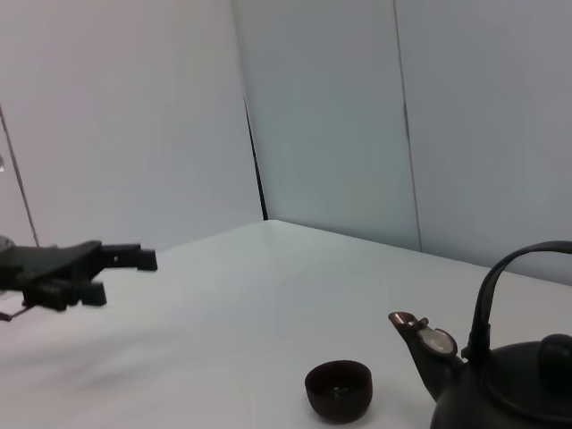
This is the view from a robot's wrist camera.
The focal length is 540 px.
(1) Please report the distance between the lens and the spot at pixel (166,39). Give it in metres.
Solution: ~0.903 metres
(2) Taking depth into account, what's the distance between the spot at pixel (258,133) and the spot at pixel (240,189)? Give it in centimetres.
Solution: ~11.1 centimetres
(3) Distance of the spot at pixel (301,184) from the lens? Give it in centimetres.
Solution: ~94.3 centimetres
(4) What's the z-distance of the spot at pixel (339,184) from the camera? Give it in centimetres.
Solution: ~86.2 centimetres
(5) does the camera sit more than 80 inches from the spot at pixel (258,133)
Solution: nope
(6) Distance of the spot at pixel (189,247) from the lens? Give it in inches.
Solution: ~37.2 inches
